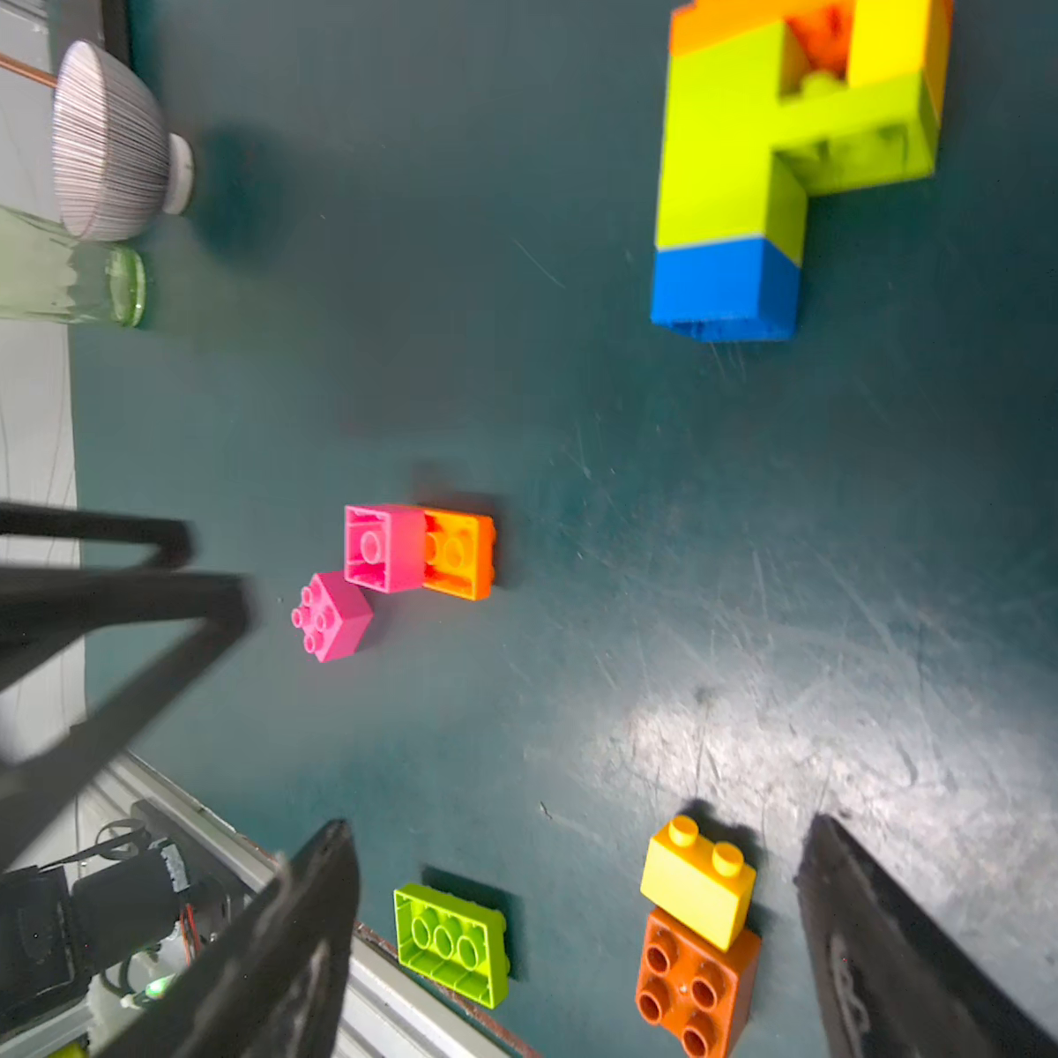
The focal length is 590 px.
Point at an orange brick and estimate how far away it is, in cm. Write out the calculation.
Location: (695, 982)
Edges: (639, 977), (750, 997)
Apparent size = √((750 - 639)² + (997 - 977)²) = 113 px
Real size ≈ 3.6 cm
Distance = focal length · real size / apparent size = 590 · 3.6 / 113 = 18.8 cm
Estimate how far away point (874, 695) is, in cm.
17.1
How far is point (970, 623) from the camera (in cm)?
15.6
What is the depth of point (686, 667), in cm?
20.6
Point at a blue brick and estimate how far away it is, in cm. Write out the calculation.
Location: (724, 295)
Edges: (653, 290), (798, 288)
Apparent size = √((798 - 653)² + (290 - 288)²) = 145 px
Real size ≈ 4.2 cm
Distance = focal length · real size / apparent size = 590 · 4.2 / 145 = 17.1 cm
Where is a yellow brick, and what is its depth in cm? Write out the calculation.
Location: (701, 879)
Edges: (673, 917), (724, 843)
Apparent size = √((724 - 673)² + (917 - 843)²) = 90 px
Real size ≈ 2.9 cm
Distance = focal length · real size / apparent size = 590 · 2.9 / 90 = 19.0 cm
